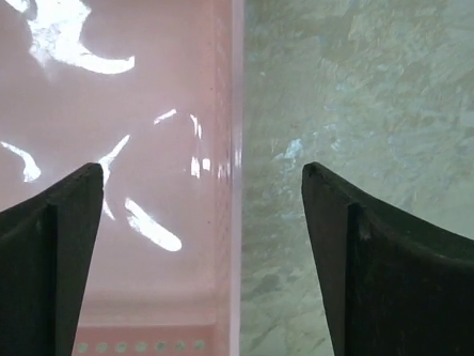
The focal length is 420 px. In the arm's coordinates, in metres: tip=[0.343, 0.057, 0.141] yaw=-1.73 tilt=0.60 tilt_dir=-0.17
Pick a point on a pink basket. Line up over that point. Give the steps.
Pink basket: at (19, 67)
Going straight down, the gripper lands at: (203, 94)
Gap right in the picture ~ -0.118 m
Gap up in the picture ~ 0.020 m
Picture right, in the arm's axes = (cos(yaw), sin(yaw)) = (cos(-1.73), sin(-1.73)) = (-0.159, -0.987)
Picture up, in the arm's axes = (-sin(yaw), cos(yaw)) = (0.987, -0.159)
Move = gap right * picture right + gap up * picture up = -0.118 * (-0.159, -0.987) + 0.020 * (0.987, -0.159) = (0.039, 0.113) m
Target = tip + move = (0.343, 0.057) + (0.039, 0.113) = (0.382, 0.170) m
Distance to move = sqrt(0.039**2 + 0.113**2) = 0.120 m
Lined up before the move (within 0.02 m)? 0.120 >= 0.02, so no
